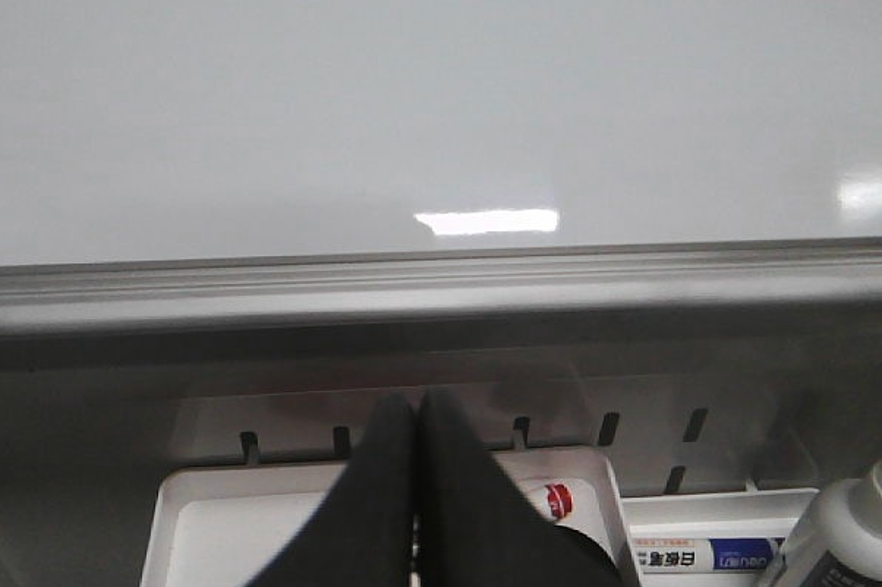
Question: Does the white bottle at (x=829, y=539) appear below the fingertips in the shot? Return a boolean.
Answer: True.

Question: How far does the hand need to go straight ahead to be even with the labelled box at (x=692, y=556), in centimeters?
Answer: About 17.0 cm along the axis.

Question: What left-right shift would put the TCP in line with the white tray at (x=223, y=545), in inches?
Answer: Roughly 3.2 in to the left.

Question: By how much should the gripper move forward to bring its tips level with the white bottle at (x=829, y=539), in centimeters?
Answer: Looks like 11.9 cm.

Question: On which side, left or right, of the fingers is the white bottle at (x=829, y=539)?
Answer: The white bottle at (x=829, y=539)? right.

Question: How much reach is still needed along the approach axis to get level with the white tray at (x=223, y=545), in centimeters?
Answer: 14.9 cm from the fingertips.

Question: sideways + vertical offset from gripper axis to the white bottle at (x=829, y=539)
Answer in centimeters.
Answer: It's 15.8 cm to the right and 12.9 cm down.

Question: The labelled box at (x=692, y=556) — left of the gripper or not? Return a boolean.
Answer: False

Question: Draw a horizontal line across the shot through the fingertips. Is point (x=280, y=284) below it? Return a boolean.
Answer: False.

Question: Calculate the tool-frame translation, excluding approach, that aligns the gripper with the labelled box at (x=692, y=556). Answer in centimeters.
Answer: The in-plane displacement from the gripper axis to the labelled box at (x=692, y=556) amounts to 13.1 cm to the right and 18.5 cm down.

